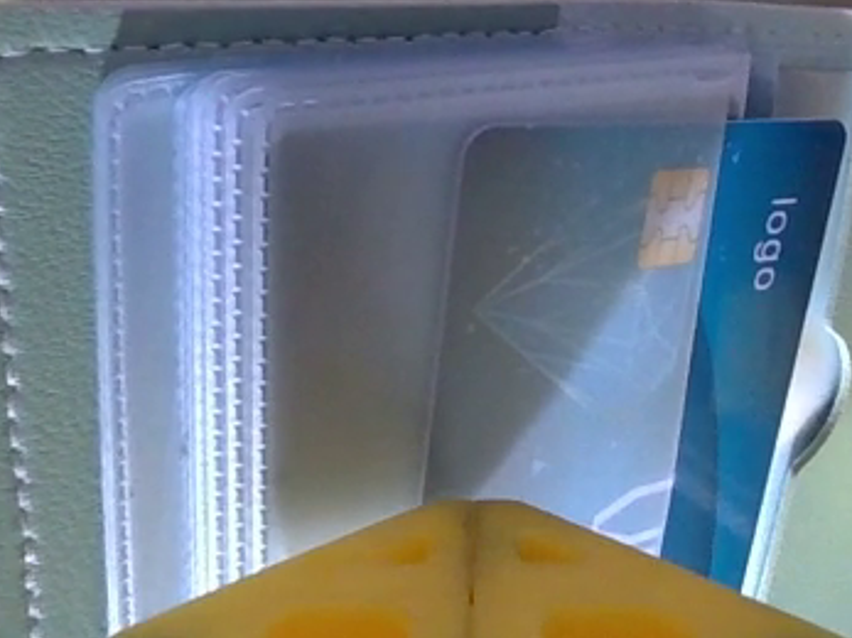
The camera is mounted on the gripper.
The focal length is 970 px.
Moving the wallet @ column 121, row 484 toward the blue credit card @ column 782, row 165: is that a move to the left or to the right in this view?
Right.

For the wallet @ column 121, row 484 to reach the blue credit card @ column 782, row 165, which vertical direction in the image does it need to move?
Up.

